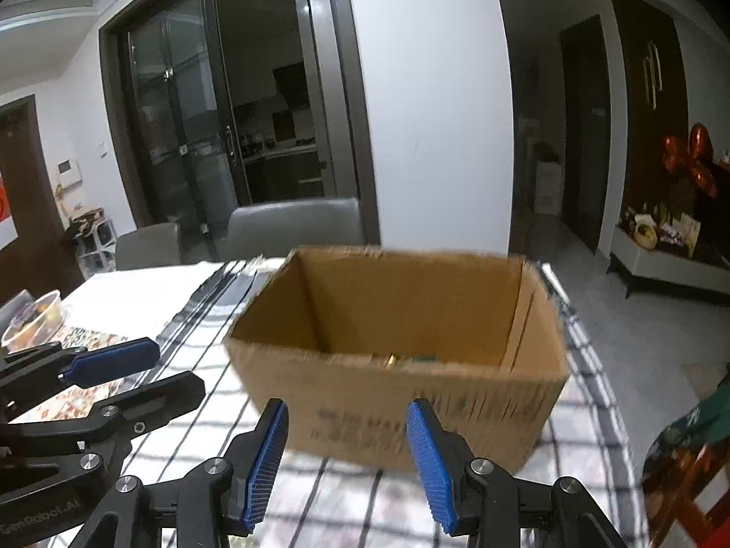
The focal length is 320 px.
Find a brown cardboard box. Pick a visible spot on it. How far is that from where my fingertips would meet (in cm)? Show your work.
Where the fingertips would meet: pixel (350, 408), depth: about 12.9 cm
Brown cardboard box: pixel (469, 327), depth: about 31.2 cm
Ahead = object depth - fingertip depth = 31.2 - 12.9 = 18.3 cm
Right of the fingertips: about 12.6 cm
Down from the fingertips: about -3.0 cm
Straight-line distance = sqrt(ahead^2 + right^2 + down^2) = sqrt(18.3^2 + 12.6^2 + (-3.0)^2) = 22.4 cm
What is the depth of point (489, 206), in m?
1.190
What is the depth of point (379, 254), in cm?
29.3
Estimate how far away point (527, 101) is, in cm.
232.0
